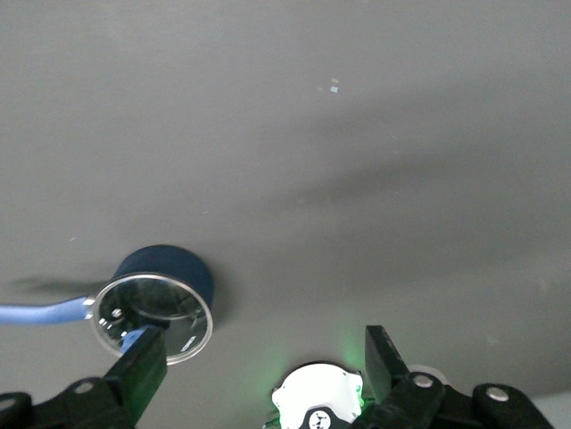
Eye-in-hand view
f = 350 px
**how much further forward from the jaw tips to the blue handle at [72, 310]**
31.7 cm

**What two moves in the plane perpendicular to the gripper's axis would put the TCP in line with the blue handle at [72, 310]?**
Left 29.8 cm / down 9.7 cm

